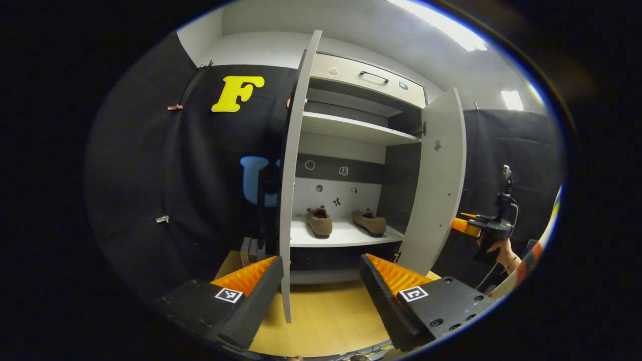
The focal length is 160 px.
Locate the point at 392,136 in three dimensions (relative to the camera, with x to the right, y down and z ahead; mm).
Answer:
(290, -212, 575)

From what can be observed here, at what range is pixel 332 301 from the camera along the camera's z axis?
51.9 centimetres

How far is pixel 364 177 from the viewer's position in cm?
80.9

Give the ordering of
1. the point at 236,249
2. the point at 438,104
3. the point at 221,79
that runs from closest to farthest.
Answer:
the point at 438,104
the point at 221,79
the point at 236,249

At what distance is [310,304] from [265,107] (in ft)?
3.691

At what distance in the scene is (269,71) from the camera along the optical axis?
712 millimetres

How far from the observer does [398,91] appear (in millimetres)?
474

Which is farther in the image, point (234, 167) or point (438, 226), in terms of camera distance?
point (234, 167)

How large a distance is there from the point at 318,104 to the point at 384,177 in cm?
54.7

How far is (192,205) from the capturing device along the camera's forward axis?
71.7 centimetres

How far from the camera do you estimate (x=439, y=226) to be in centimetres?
41.8

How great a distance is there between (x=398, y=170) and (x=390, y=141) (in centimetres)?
16.0

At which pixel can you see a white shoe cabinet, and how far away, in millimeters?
(351,128), 557 millimeters

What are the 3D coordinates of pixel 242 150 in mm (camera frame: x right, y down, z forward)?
(-426, -201, 776)

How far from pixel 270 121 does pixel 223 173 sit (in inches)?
16.27

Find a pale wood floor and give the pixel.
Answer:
(321, 321)

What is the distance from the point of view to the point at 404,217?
63.2 centimetres

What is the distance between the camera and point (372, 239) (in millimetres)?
571

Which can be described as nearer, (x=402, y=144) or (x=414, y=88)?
(x=414, y=88)
